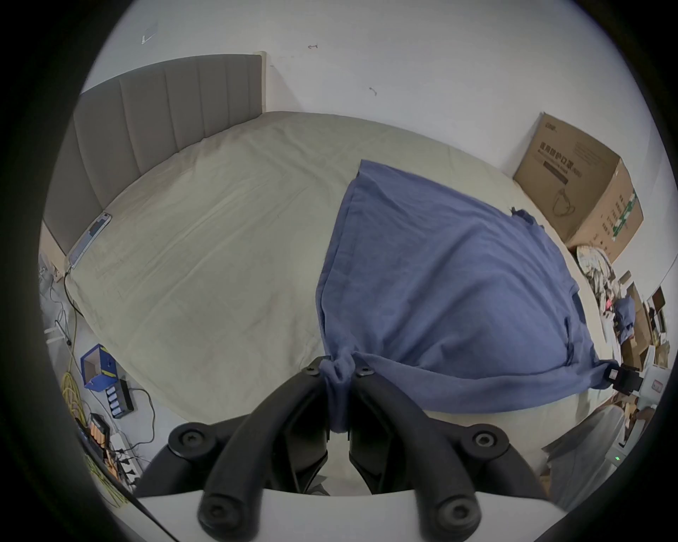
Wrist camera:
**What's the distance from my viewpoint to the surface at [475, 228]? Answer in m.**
0.318

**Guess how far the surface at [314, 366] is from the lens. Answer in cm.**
9.3

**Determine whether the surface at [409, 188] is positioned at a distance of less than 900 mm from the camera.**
Yes.

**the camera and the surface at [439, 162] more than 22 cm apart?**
Yes.

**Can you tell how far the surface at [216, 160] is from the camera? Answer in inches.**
15.0

